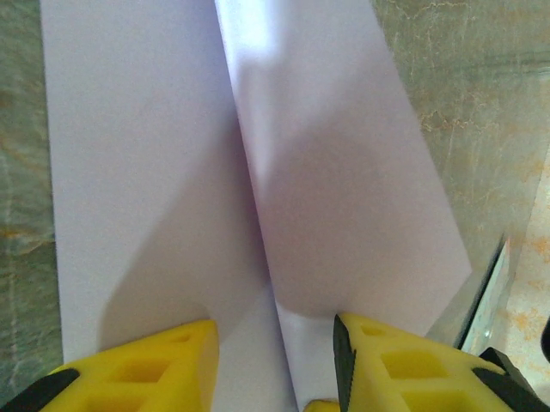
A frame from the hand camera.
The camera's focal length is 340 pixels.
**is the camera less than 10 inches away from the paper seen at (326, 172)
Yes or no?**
yes

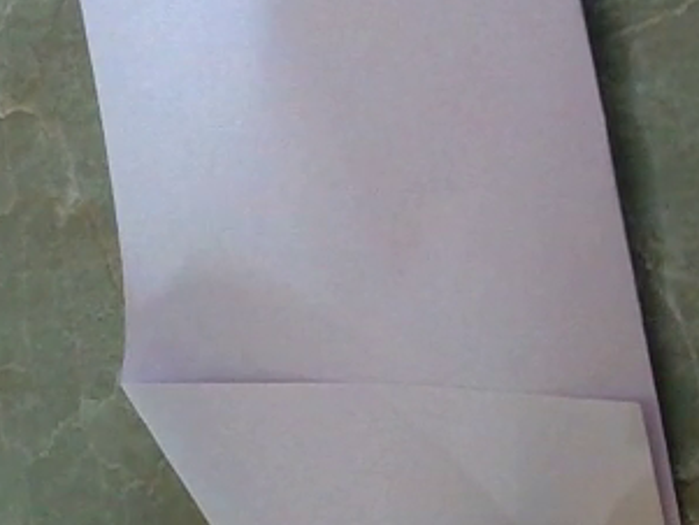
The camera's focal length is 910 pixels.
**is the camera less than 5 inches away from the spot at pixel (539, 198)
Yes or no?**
yes

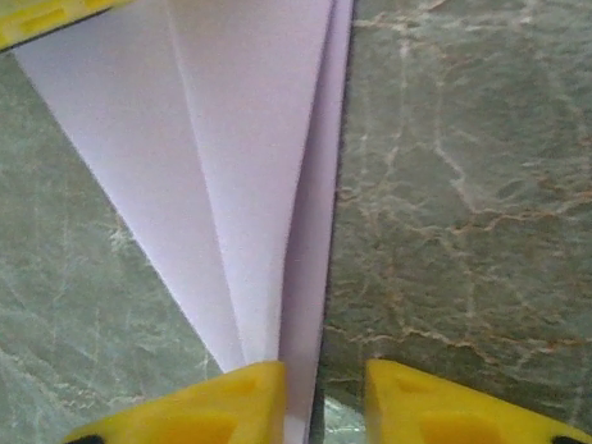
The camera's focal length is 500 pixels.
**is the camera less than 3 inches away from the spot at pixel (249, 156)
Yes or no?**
no

